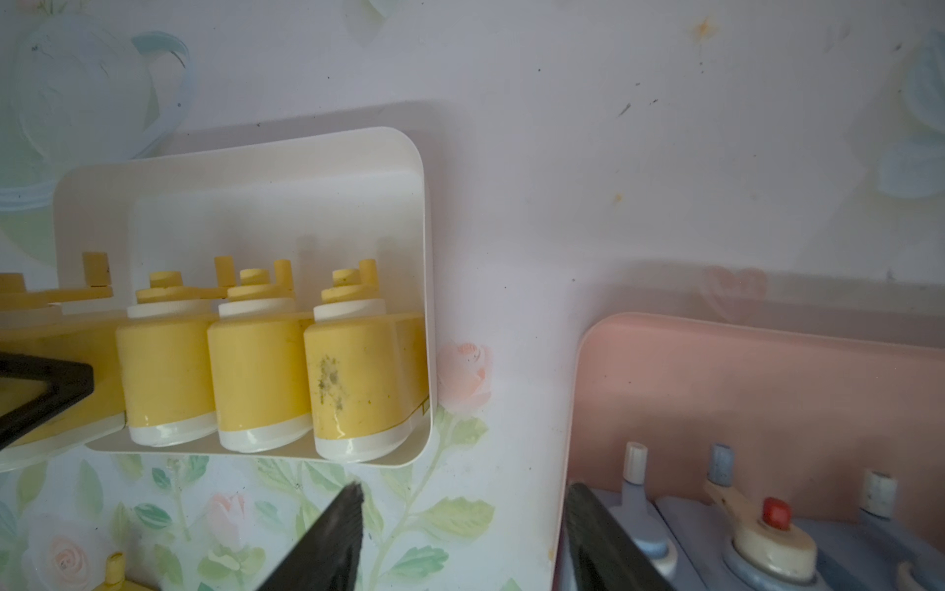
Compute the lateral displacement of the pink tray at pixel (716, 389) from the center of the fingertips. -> right 15.3 centimeters
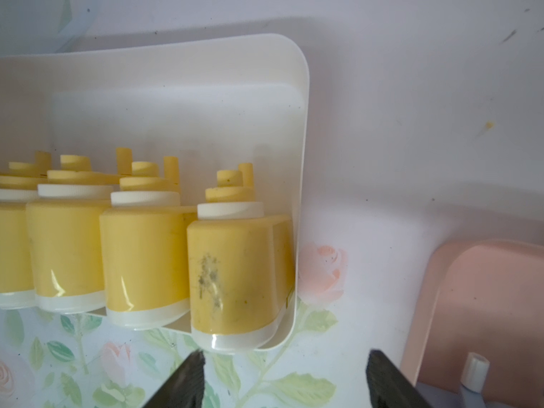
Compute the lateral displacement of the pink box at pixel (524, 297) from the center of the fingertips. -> right 15.8 centimeters
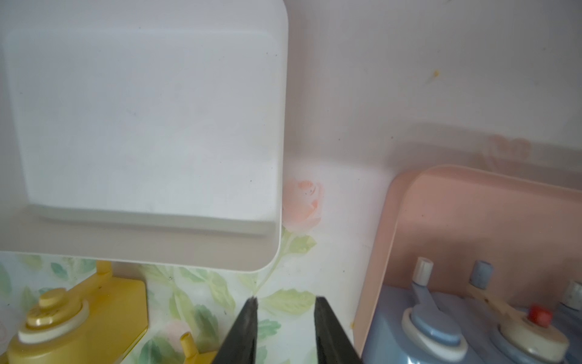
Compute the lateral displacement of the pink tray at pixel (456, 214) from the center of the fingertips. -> right 14.7 centimeters
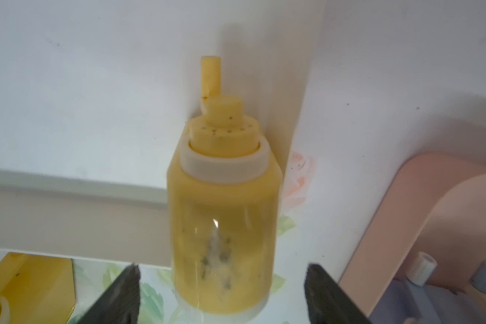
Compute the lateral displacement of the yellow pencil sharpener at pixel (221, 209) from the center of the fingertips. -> left 0.1 centimeters
